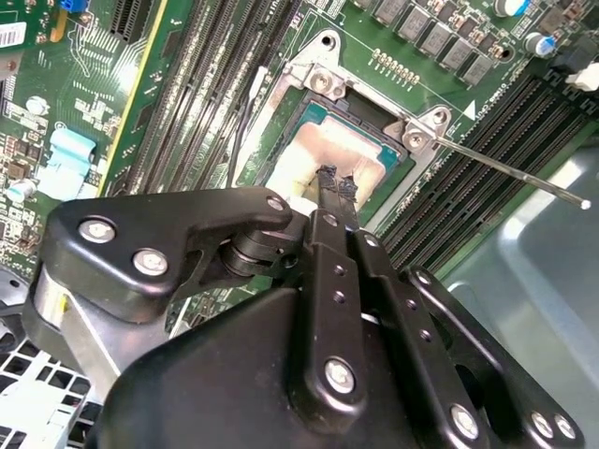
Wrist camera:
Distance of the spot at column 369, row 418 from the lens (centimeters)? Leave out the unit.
6.5
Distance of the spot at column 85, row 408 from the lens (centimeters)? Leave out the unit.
23.2
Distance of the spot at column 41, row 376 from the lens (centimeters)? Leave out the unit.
23.3
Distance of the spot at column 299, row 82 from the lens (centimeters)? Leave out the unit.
14.8
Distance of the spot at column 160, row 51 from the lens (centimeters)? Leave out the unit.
12.3
